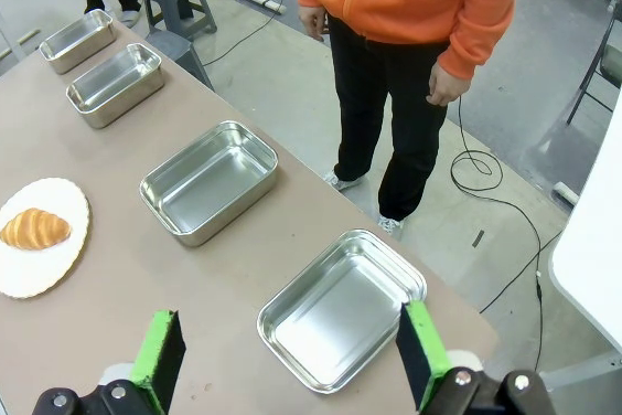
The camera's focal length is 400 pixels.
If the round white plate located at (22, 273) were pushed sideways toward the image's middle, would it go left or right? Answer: Right.
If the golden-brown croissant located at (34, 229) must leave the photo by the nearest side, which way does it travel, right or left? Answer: Left.
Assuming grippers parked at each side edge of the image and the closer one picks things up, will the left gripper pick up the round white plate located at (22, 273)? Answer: Yes.
